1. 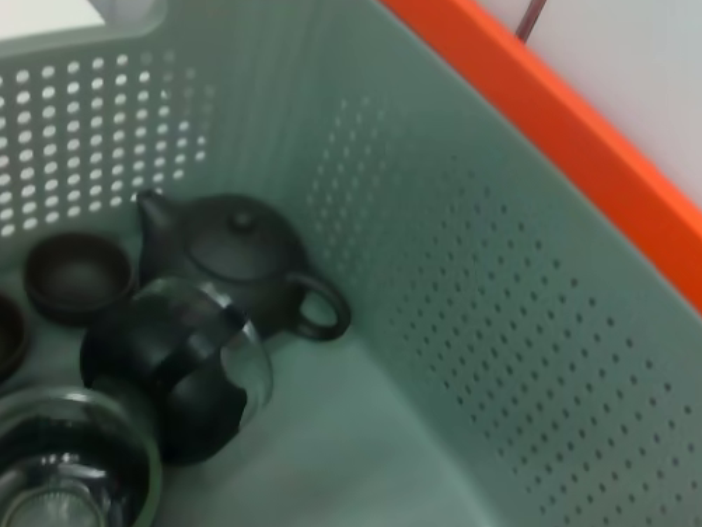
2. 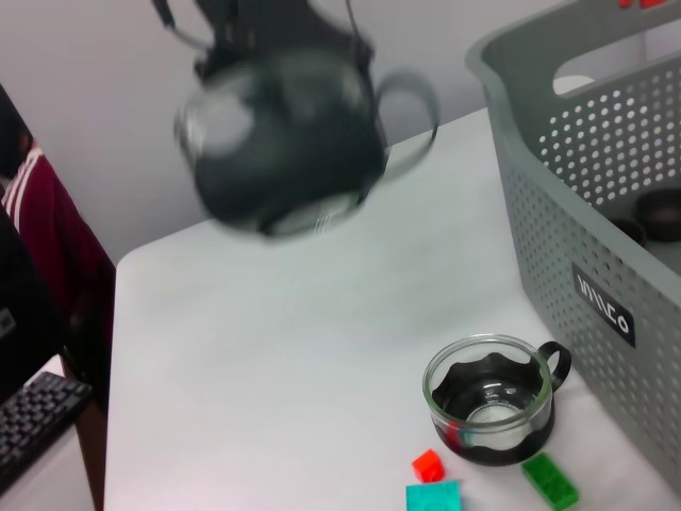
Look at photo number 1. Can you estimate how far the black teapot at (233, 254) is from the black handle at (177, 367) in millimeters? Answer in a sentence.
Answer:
A straight line from the black handle at (177, 367) to the black teapot at (233, 254) would be 79 millimetres long.
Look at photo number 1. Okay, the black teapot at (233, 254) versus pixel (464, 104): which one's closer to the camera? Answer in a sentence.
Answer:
Looking at the black teapot at (233, 254) and pixel (464, 104), what sits nearer the lens is pixel (464, 104).
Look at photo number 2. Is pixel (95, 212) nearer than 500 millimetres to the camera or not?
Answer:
No.
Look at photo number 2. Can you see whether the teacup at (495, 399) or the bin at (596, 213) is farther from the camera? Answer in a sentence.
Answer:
Looking at the teacup at (495, 399) and the bin at (596, 213), the one further back is the teacup.
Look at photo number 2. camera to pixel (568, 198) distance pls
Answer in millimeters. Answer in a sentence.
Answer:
Pixel (568, 198) has a depth from the camera of 319 millimetres.
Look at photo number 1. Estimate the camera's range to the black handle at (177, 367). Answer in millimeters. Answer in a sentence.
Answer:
From the lens, the black handle at (177, 367) is about 326 millimetres away.
